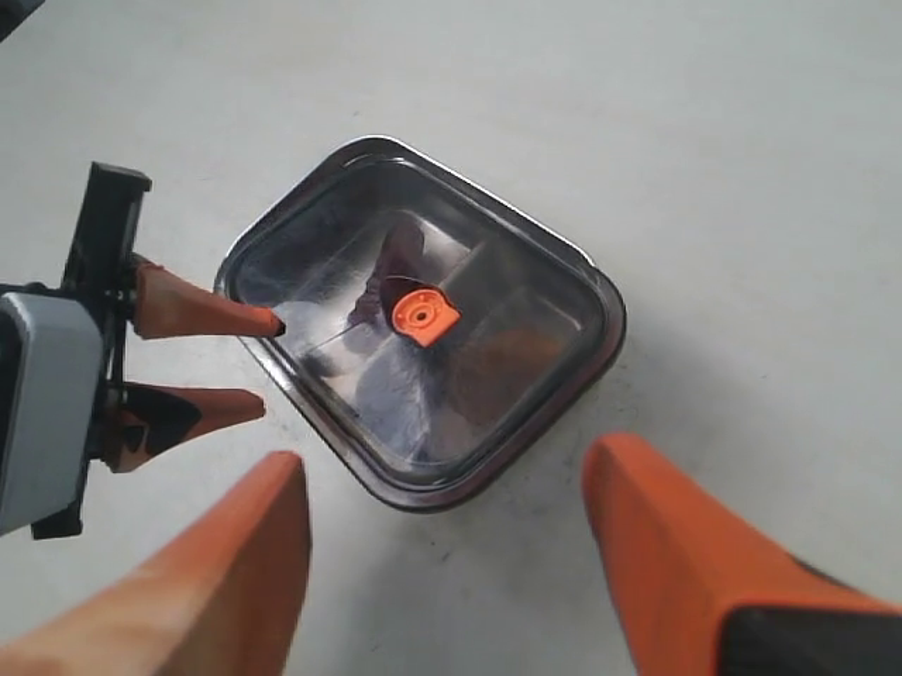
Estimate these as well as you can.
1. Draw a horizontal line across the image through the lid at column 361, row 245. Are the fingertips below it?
yes
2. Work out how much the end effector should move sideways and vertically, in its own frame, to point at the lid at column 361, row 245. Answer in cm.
left 6 centimetres, down 6 centimetres
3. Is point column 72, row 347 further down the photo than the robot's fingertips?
no
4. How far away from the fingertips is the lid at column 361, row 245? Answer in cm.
~39 centimetres
